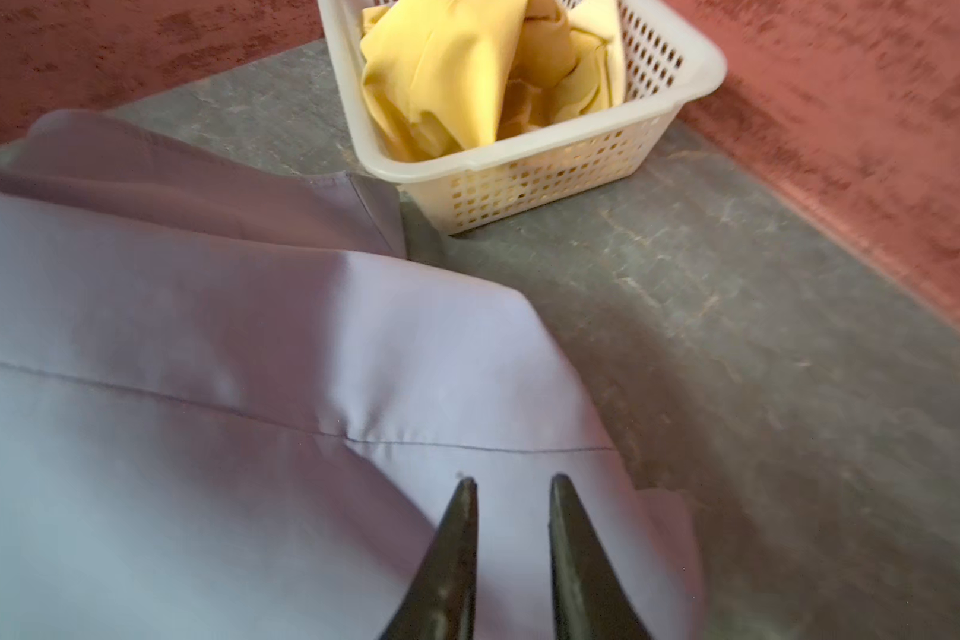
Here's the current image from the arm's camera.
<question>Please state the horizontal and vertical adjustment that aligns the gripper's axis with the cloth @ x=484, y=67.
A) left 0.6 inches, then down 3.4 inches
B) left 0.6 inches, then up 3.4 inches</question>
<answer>B</answer>
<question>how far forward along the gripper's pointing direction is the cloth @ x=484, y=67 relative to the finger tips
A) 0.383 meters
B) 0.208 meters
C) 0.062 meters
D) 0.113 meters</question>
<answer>B</answer>
